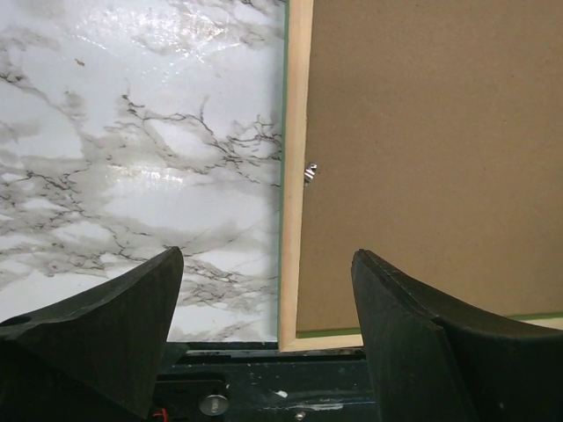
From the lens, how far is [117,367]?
0.297 ft

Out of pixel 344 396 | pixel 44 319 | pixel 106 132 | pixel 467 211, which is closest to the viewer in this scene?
pixel 44 319

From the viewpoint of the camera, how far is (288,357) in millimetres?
359

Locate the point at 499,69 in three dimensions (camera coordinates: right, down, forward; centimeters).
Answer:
(16.8, -11.4, 26.5)

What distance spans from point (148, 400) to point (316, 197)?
20.4 cm

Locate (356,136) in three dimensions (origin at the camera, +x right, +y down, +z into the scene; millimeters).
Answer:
(57, -62, 272)

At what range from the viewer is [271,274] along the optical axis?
0.31 metres

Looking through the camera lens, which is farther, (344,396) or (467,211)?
(344,396)

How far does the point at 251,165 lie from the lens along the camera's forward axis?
0.885 ft

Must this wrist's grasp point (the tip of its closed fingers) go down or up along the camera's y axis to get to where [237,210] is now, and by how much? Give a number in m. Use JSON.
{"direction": "up", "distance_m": 0.022}

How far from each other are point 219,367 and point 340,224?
0.20 m

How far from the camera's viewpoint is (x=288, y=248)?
0.30 meters

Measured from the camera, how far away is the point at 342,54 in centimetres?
24.6

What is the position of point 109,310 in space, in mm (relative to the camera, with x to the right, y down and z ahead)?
(-44, 24, 87)

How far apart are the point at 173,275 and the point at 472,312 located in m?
0.11

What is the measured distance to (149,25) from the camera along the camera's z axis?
0.732 ft

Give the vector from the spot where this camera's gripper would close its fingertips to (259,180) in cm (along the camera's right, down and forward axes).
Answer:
(-1.3, -4.6, 12.6)

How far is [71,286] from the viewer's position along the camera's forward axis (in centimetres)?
29.1

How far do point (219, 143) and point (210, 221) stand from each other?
64 millimetres

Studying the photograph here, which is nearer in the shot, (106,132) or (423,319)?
(423,319)

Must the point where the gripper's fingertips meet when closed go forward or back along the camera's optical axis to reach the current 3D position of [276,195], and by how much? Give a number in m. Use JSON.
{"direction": "forward", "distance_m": 0.134}

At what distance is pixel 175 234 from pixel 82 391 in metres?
0.22

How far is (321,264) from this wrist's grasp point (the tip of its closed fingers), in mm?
172

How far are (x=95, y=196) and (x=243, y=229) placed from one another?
0.12 metres

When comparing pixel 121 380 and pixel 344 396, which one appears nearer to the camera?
pixel 121 380

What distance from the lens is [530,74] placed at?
0.886 ft

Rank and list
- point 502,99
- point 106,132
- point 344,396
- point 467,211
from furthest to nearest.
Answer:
point 344,396 → point 467,211 → point 502,99 → point 106,132
